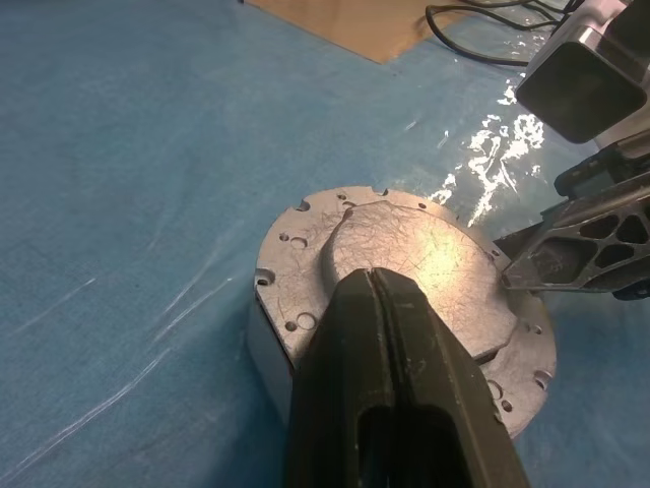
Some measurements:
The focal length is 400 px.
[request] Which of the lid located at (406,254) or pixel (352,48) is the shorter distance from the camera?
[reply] The lid located at (406,254).
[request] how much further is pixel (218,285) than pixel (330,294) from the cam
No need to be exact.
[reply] 4 centimetres.
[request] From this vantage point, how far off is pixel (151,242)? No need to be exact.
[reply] 15 centimetres.
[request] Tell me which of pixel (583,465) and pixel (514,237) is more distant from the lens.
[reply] Pixel (514,237).
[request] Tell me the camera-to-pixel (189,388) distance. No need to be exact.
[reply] 12 centimetres.
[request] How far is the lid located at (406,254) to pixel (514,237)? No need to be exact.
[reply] 6 centimetres.
